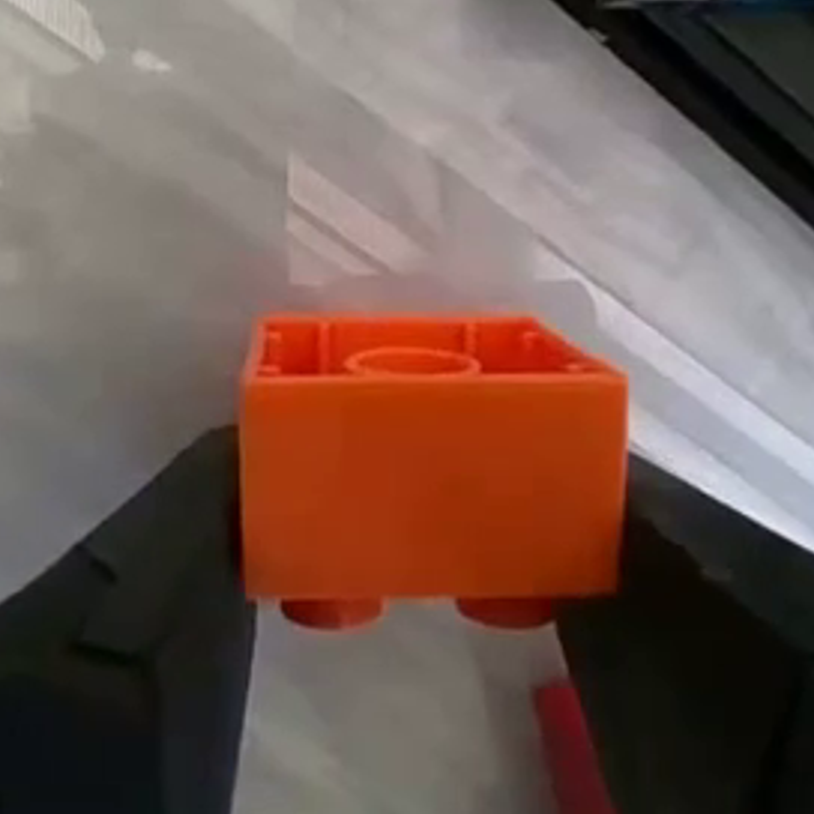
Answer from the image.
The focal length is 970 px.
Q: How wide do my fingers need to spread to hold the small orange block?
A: 3.3 centimeters
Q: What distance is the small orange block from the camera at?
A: 8.4 centimeters
